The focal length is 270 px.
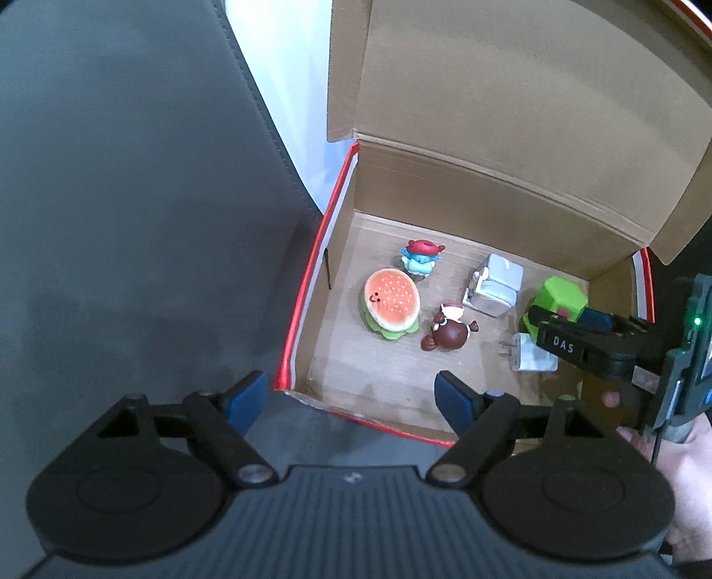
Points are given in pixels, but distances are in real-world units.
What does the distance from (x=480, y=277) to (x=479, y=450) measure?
18.7cm

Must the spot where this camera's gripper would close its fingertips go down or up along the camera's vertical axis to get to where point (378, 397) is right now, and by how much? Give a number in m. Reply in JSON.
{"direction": "down", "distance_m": 0.054}

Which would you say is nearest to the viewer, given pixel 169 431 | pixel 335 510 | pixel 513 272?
pixel 335 510

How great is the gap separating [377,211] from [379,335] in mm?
120

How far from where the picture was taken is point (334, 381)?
0.789 feet

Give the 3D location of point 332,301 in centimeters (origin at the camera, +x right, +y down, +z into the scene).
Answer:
(-1.7, 0.2, 25.4)

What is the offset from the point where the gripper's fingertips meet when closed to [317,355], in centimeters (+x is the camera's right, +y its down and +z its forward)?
(-3.0, 1.6, 11.4)

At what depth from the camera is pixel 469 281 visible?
0.826 ft

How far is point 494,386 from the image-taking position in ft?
0.762

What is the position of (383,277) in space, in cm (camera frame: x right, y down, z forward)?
(2.7, -1.8, 23.2)

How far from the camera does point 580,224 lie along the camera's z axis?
0.170m

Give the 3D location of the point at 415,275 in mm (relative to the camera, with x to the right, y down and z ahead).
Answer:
(60, -22, 250)

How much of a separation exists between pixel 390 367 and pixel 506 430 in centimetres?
17.8

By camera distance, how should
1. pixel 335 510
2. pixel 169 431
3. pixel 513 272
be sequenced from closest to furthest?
pixel 335 510, pixel 169 431, pixel 513 272

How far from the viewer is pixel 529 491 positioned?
1.56 inches

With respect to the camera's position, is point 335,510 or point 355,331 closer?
point 335,510

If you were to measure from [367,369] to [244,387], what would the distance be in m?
0.152

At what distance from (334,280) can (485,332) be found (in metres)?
0.153

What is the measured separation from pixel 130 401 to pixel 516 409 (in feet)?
0.452

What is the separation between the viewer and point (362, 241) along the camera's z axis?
0.867 feet

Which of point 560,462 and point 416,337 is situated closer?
point 560,462

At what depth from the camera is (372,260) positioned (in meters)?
0.261

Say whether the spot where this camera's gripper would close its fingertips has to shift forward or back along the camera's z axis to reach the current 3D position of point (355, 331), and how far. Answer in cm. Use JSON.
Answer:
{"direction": "forward", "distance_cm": 11.8}

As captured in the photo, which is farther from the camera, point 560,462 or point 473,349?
point 473,349

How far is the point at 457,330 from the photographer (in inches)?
8.93

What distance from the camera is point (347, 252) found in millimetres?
263

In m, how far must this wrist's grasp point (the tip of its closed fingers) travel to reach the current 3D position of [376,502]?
0.087
